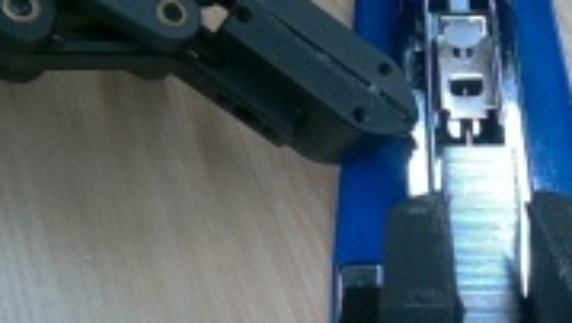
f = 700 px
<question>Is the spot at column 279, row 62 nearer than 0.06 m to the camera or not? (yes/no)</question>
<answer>no</answer>
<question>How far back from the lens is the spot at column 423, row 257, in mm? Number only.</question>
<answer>78</answer>
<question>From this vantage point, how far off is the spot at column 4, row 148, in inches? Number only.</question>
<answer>7.4</answer>
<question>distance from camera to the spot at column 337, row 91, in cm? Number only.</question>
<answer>13.0</answer>
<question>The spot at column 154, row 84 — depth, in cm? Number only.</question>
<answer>18.8</answer>
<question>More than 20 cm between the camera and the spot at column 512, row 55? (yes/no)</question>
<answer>no</answer>
